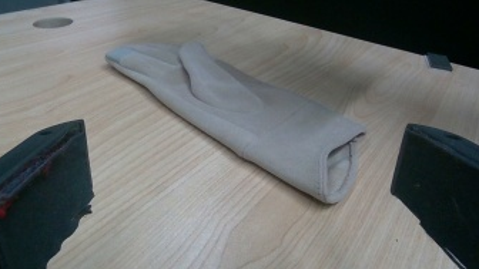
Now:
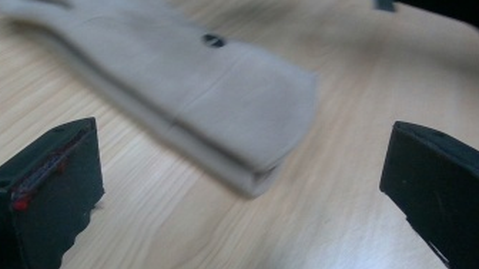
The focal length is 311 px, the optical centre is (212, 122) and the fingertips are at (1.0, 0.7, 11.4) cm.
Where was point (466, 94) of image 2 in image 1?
out of view
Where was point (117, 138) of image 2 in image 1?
[198, 154]
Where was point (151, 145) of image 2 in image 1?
[229, 160]
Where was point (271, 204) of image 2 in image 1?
[339, 219]
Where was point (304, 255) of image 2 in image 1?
[374, 267]
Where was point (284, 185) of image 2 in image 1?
[350, 206]
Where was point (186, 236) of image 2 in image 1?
[258, 238]
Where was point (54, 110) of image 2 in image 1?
[144, 130]
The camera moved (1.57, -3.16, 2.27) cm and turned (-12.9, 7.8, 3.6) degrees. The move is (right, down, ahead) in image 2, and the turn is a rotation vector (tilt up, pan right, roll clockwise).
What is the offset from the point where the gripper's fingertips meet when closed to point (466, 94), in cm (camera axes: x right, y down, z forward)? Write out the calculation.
In image 1: out of view, so can't triangulate
Estimated depth ≈ 23.3 cm
Right of the camera ≈ 19.3 cm
Down from the camera ≈ -2.1 cm
Offset = (right, down, depth) - fingertips = (19.3, -2.1, 23.3) - (1.0, 0.7, 11.4) = (18.3, -2.8, 11.9) cm
Is that point where the fingertips would close? no
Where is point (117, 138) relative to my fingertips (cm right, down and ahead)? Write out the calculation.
In image 1: (198, 154)
Lens distortion: small
With the camera's turn undone = (198, 154) rotated by (12.9, -7.8, -3.6) degrees = (155, 86)
Disparity in y = 86 - 138 = -52 px
Pixels from centre = 86 - 122 = -36 px
Depth = (focal length · move down - pixels from centre · move ahead) / disparity = (311 · (-3.16) - (-36) · 2.27) / (-52) = (-982.76 - (-81.72)) / (-52) = -901.04 / (-52) = 17.3 cm
Right of the camera = (x - centre x) · depth / focal length = (117 - 212) · 17.3 / 311 = -5.3 cm
Down from the camera = (y - centre y) · depth / focal length = (138 - 122) · 17.3 / 311 = 0.9 cm
Offset = (right, down, depth) - fingertips = (-5.3, 0.9, 17.3) - (1.0, 0.7, 11.4) = (-6.3, 0.2, 5.9) cm
Is that point where the fingertips would close? no
